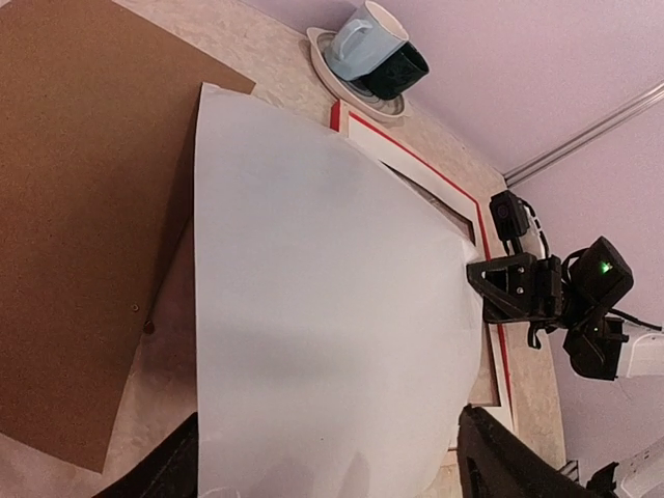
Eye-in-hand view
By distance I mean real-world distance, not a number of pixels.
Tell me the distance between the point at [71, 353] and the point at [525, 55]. 803 mm
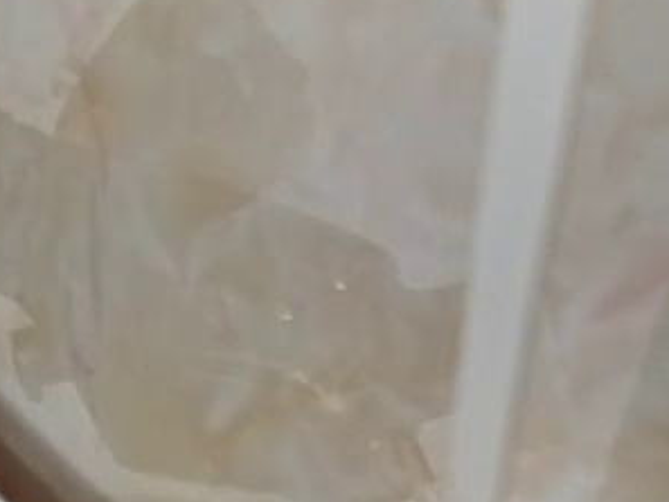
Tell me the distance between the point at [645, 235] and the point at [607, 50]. 23 mm
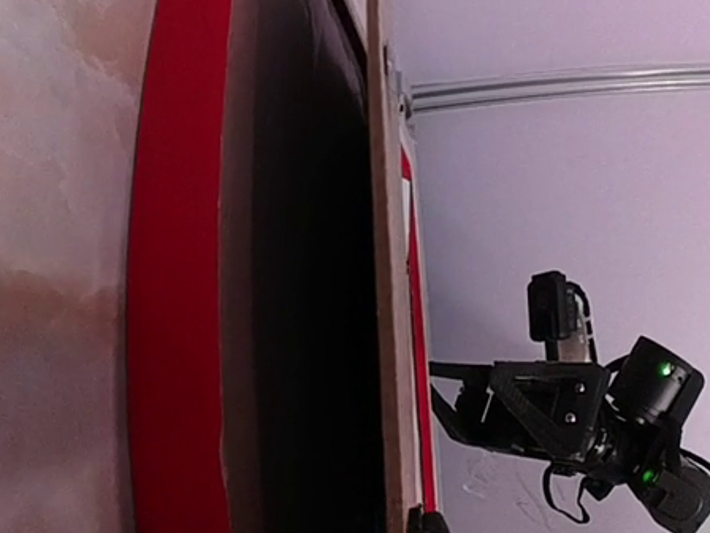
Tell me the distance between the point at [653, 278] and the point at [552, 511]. 342 mm
